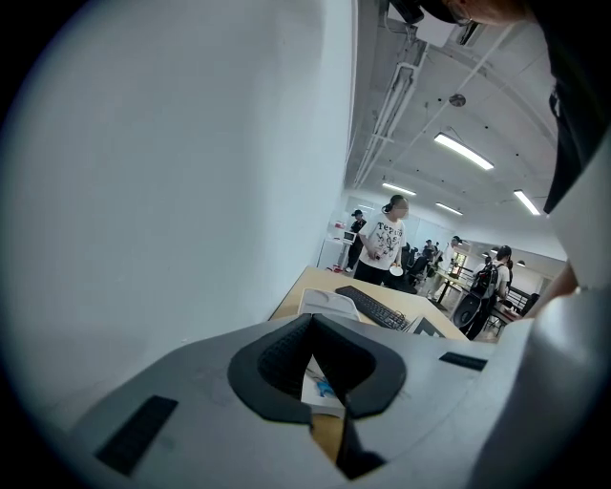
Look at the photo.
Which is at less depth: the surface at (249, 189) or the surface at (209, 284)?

The surface at (209, 284)

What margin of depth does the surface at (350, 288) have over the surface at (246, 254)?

54.5 centimetres

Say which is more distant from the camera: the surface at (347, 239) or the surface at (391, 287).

The surface at (347, 239)

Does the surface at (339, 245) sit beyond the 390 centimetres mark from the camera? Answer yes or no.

No

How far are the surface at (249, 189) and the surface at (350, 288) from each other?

74.7 centimetres

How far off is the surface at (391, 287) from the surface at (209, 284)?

241.6 centimetres

